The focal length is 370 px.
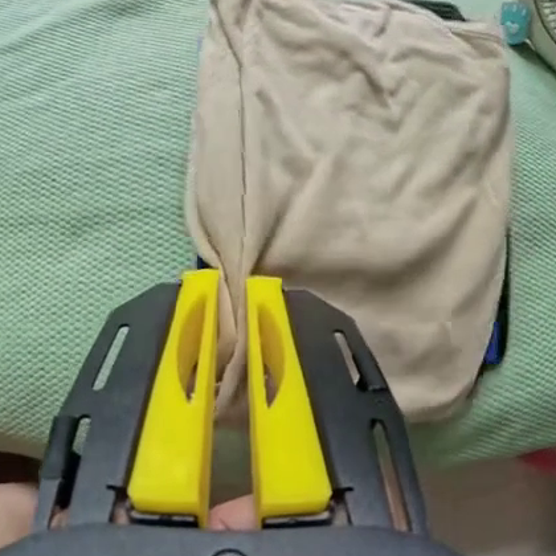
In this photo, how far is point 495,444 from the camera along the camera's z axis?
0.423 m

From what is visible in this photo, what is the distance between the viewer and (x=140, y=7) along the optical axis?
0.470m

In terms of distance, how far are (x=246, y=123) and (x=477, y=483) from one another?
119.6 cm

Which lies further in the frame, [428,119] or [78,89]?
[78,89]

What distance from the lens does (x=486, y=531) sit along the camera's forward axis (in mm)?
930

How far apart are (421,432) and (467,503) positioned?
33.85 inches

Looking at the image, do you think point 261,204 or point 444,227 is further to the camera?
point 444,227

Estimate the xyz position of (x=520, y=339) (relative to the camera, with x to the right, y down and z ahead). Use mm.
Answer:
(313, 76, 416)

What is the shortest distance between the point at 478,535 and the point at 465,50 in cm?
129.7

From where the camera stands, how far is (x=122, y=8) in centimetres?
46.4

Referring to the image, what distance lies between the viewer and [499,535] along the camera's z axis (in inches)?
36.66

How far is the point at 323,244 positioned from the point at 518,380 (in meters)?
0.332

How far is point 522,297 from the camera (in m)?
0.425

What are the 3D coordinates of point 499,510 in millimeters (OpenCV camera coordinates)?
(738, 739, 944)

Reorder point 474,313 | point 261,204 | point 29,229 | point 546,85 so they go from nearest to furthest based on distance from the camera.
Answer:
1. point 261,204
2. point 474,313
3. point 29,229
4. point 546,85

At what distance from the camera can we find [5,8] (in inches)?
17.79

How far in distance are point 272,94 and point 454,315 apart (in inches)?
10.28

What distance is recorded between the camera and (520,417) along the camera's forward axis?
0.412 m

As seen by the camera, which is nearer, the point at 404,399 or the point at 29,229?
the point at 404,399

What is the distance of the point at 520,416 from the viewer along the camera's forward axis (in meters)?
0.412

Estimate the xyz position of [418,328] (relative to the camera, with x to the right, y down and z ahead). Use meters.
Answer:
(0.128, 0.045, 0.320)

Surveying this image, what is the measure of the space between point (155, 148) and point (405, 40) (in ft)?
1.031

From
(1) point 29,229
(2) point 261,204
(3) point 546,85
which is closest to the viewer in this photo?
(2) point 261,204
